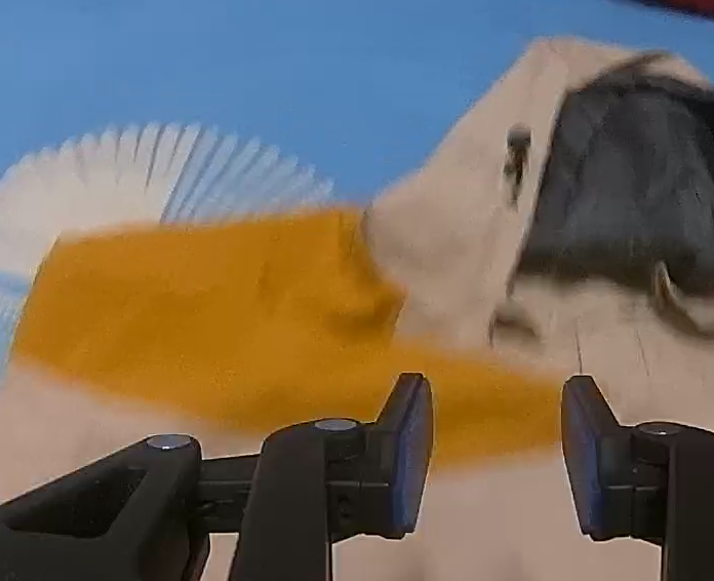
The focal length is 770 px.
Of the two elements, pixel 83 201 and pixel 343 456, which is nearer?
pixel 343 456

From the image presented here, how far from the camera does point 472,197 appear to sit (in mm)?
362

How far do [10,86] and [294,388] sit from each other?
365 millimetres

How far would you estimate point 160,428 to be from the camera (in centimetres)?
30.6

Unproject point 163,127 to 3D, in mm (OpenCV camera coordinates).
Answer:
(-132, -105, 491)

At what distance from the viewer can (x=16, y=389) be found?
327 millimetres

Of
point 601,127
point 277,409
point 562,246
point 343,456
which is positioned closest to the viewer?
point 343,456

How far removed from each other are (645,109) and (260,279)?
0.800ft

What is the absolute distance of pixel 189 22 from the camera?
57.5cm

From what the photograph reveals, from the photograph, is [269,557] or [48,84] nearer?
[269,557]

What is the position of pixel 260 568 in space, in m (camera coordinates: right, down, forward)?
(-0.011, 0.028, 0.074)

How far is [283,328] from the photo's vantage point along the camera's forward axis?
33.6 centimetres

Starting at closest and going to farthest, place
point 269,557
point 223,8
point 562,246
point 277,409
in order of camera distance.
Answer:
point 269,557 → point 277,409 → point 562,246 → point 223,8

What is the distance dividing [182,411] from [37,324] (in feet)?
0.300

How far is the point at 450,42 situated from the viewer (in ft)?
1.834

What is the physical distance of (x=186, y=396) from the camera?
316mm

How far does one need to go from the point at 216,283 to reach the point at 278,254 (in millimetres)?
43

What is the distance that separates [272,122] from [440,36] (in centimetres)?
16.3

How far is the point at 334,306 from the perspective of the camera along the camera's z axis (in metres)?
0.362

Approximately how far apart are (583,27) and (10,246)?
18.32 inches

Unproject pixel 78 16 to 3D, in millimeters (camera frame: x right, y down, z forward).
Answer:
(-242, -219, 583)

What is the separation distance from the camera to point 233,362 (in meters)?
0.324

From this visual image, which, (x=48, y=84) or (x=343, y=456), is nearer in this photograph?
(x=343, y=456)
